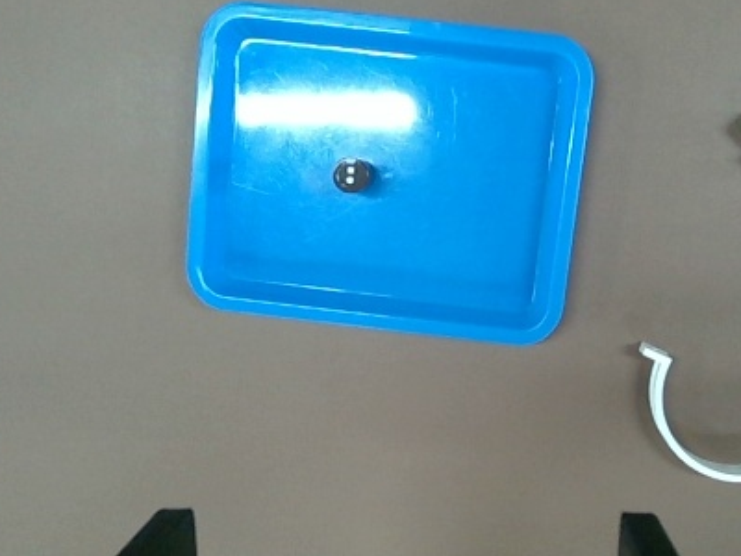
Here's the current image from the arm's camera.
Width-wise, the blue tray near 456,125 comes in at 32.9 cm.
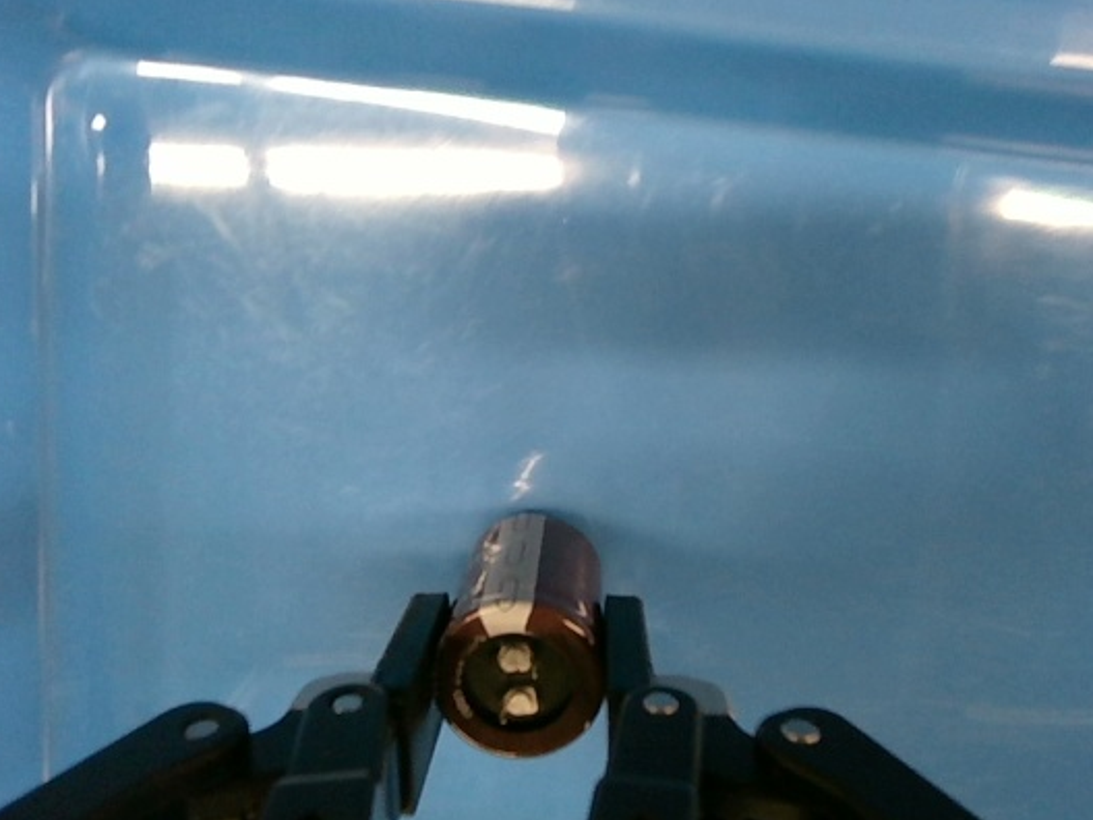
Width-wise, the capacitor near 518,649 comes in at 2.8 cm.
